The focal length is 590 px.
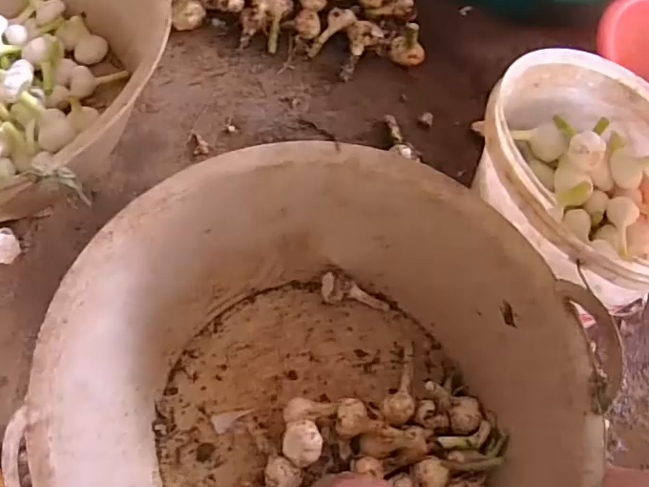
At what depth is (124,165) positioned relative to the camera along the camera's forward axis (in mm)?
771

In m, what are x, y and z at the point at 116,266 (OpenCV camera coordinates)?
(-0.203, 0.019, 0.552)

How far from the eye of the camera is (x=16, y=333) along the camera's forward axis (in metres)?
0.66

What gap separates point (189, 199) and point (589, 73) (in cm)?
46.5

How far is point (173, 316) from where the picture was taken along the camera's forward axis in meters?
0.63

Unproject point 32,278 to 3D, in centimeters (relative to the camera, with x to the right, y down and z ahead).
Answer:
(-37.2, 3.4, 68.8)

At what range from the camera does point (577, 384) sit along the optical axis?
511 millimetres

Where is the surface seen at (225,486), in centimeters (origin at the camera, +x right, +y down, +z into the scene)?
(-10.4, 26.3, 59.2)

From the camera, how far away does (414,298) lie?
68.0cm

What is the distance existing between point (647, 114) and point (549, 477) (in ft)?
1.36

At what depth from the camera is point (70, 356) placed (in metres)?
0.51

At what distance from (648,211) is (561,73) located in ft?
0.65

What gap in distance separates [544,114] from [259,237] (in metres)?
0.37

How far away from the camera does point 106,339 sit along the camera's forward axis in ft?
1.82

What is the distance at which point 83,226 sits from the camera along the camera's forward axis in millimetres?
731

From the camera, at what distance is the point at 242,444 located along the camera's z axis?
2.013ft
